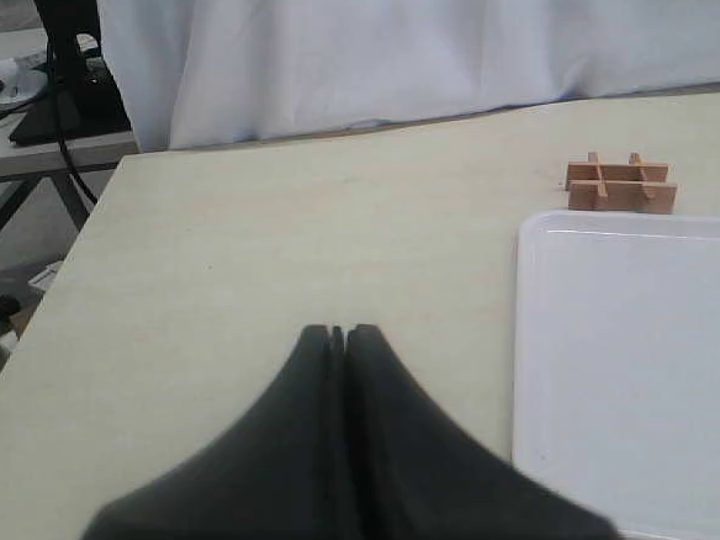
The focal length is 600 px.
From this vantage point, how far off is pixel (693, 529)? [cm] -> 27.3 centimeters
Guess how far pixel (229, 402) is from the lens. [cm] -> 36.8 centimeters
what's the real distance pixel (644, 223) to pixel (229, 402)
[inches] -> 12.5 inches
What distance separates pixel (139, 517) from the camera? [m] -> 0.054 meters
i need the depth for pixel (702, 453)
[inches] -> 11.9 inches
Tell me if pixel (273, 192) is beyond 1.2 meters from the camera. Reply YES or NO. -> NO
